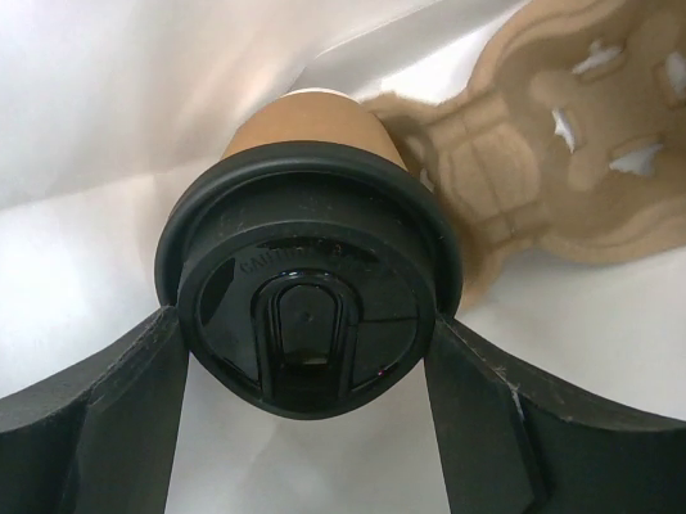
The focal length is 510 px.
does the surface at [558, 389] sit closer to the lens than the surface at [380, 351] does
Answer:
Yes.
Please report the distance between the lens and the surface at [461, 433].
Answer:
About 112 mm.
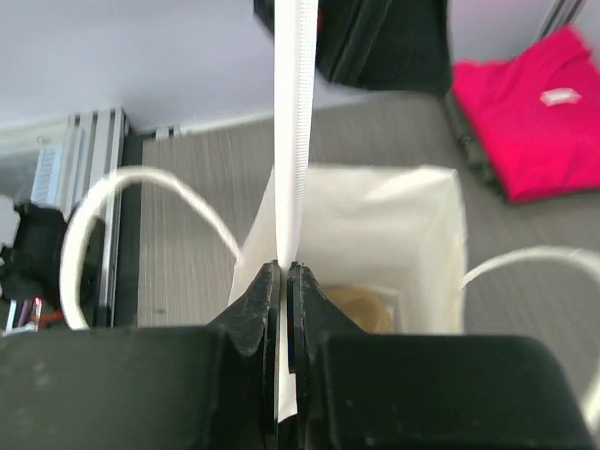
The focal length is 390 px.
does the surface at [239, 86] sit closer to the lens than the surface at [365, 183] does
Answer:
No.
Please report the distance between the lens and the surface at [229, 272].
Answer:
About 490 mm.
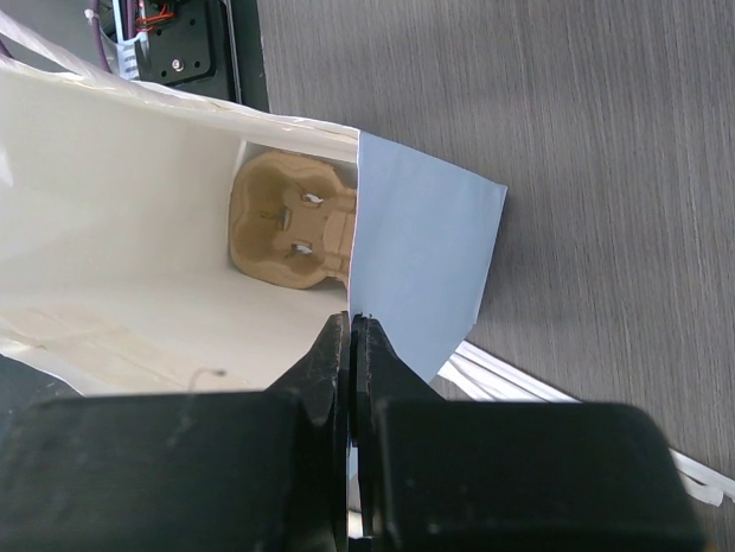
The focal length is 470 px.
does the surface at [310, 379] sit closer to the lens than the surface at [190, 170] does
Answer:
Yes.
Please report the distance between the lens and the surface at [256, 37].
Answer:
About 430 mm.
